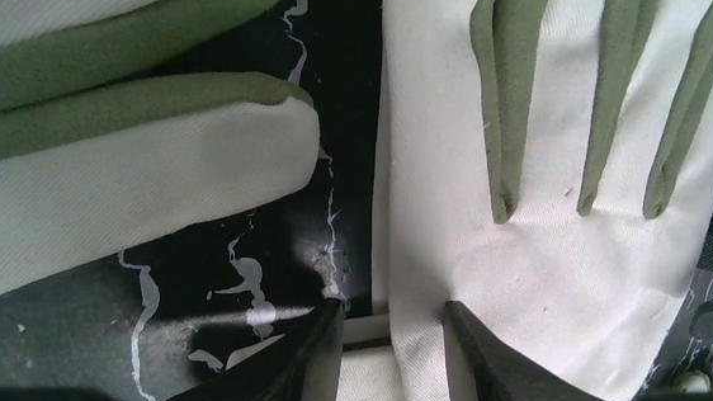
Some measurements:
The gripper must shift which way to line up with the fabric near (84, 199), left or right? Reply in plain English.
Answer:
To bring the tool in line with the fabric near (84, 199), nudge it left.
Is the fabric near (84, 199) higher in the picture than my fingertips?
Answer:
Yes.
